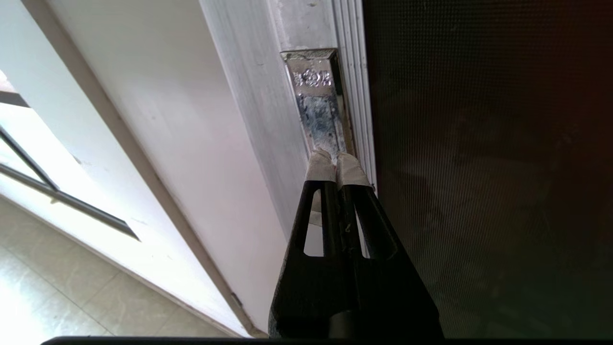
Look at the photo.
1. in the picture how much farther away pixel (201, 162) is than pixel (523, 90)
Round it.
17in.
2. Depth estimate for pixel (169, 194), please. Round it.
37in.
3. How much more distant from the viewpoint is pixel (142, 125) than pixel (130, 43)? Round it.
7in.
